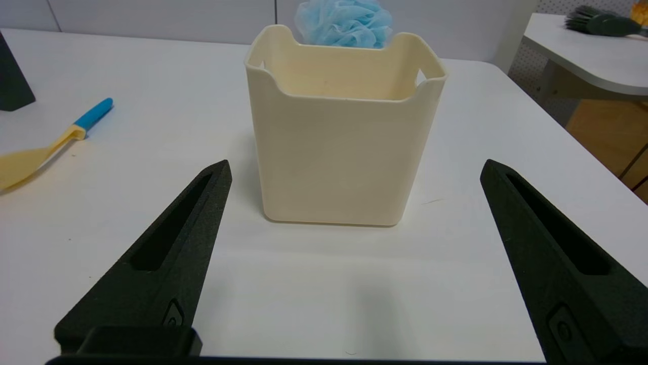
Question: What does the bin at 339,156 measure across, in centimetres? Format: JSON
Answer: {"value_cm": 11}

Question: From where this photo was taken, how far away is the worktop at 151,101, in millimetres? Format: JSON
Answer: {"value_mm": 411}

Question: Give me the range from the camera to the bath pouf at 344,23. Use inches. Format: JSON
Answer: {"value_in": 18}

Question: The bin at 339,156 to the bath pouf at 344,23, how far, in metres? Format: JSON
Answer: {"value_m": 0.31}

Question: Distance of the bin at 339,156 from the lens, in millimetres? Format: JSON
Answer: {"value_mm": 211}

